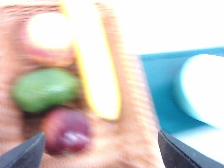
Checking alignment with the green fruit @ 45,89: does the arm go left or right? left
Current distance from fingertips to the plum @ 67,130 (inches)? 3.6 in
Suppose you drive the end effector forward by 6 in. Would you still come up short of the green fruit @ 45,89? no
